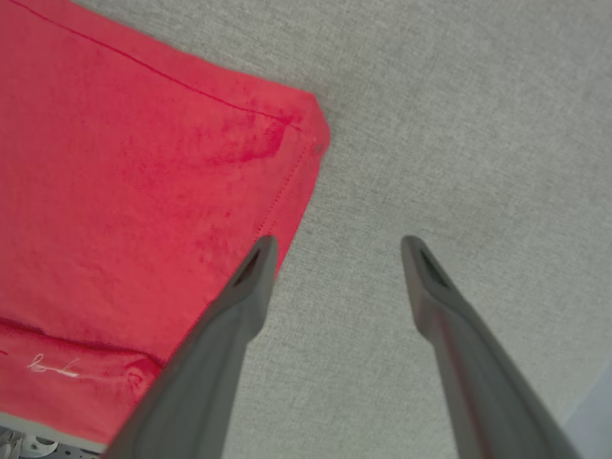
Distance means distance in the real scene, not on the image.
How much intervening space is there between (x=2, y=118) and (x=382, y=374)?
0.795 feet

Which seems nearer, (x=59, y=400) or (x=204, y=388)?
(x=204, y=388)

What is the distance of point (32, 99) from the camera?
0.14m

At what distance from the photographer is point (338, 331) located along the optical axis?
0.19m

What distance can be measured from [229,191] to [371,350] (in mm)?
128

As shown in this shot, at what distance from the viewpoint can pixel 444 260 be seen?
0.18m

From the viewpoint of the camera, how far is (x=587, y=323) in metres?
0.20

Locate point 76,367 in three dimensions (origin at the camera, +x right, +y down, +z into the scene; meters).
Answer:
(-0.124, 0.074, 0.175)

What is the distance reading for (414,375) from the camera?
0.20m

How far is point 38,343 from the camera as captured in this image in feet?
0.56

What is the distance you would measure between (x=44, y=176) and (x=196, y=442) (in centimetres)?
15.4

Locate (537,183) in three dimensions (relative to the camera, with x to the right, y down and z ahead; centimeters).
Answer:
(13.3, -2.6, 16.8)

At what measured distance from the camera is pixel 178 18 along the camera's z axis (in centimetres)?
13.7

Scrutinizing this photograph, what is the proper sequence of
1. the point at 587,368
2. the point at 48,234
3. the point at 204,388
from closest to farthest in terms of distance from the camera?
the point at 204,388
the point at 48,234
the point at 587,368

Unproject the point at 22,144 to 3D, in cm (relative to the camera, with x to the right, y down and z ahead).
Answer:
(-13.0, -3.9, 14.9)

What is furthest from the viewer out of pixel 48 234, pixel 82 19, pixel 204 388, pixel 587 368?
pixel 587 368

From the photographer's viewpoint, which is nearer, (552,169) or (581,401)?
(552,169)

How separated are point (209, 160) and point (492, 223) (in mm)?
157

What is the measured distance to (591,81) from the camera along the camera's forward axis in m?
0.15

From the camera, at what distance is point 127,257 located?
0.17 metres

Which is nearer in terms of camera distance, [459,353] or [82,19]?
[459,353]

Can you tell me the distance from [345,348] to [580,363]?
0.605ft

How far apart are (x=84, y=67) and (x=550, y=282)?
28.0 cm
